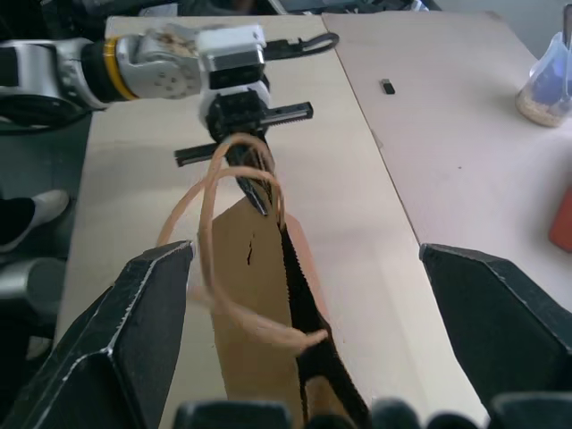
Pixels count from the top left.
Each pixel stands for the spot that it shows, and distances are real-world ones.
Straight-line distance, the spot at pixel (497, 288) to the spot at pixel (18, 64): 0.388 m.
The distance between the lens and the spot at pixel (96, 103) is 0.346 m.
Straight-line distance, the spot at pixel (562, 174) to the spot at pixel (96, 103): 0.598 m.
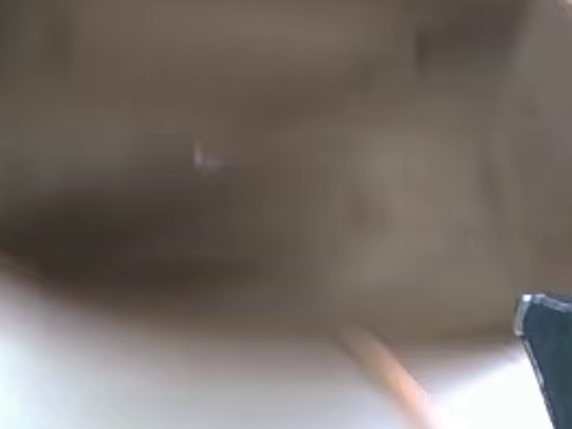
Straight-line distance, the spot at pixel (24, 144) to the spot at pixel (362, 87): 0.110 m.
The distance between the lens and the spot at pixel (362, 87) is 0.273 m.
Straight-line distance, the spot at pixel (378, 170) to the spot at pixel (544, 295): 0.152 m.
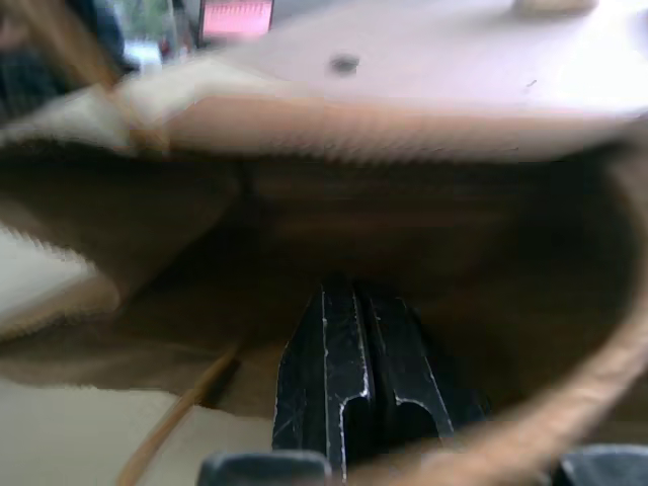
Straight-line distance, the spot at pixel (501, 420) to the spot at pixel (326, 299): 0.035 m.
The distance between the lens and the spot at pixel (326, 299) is 0.074 m.
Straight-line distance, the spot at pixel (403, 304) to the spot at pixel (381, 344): 0.014 m.
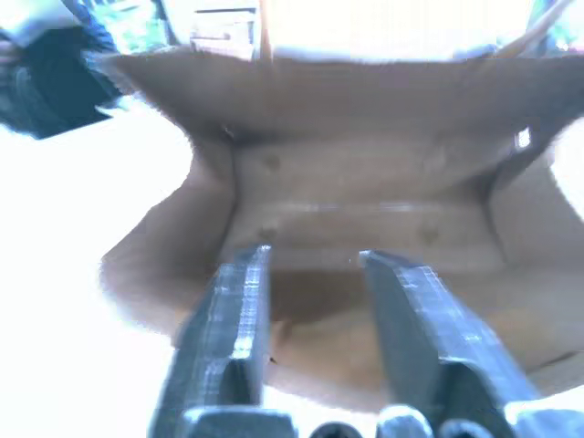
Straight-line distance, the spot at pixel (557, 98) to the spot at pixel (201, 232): 0.160 m.
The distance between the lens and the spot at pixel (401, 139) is 0.174 m.
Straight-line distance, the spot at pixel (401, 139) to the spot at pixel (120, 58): 0.125 m.
